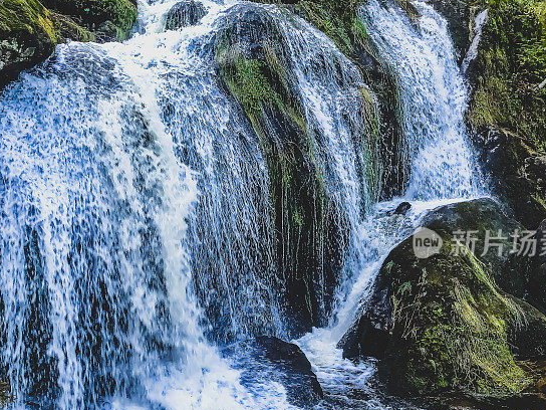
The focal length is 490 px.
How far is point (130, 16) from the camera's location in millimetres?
10539

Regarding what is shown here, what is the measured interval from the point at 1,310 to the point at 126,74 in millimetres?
4198

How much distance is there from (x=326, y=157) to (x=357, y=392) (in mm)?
4245

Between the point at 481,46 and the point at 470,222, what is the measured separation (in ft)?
19.9

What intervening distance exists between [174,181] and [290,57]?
3808 mm

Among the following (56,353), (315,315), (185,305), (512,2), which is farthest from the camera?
(512,2)

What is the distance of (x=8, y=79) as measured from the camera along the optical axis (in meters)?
6.80

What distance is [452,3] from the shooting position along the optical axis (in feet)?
43.7

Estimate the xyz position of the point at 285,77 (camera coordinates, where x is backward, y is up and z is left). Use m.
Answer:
(-9.19, 2.30, -0.21)

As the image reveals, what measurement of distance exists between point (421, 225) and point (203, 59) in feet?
15.8

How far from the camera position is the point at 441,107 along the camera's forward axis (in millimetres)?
11828

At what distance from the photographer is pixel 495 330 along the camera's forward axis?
274 inches

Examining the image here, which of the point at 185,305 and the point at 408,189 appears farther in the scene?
the point at 408,189

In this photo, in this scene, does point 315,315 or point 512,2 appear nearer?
point 315,315

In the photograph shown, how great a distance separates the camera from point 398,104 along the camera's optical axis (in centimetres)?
1094

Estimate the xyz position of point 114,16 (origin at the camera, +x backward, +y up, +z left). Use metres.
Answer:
(-10.24, 3.89, 3.29)

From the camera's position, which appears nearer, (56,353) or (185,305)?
(56,353)

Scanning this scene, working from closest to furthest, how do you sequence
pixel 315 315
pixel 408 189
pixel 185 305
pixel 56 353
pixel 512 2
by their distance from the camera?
1. pixel 56 353
2. pixel 185 305
3. pixel 315 315
4. pixel 408 189
5. pixel 512 2

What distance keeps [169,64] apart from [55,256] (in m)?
4.23

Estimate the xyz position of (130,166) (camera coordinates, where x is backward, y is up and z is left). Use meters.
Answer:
(-6.92, 0.55, 2.04)

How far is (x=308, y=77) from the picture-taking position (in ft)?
31.7

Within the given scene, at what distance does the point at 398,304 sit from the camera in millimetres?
7032

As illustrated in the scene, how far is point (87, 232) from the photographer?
20.4ft
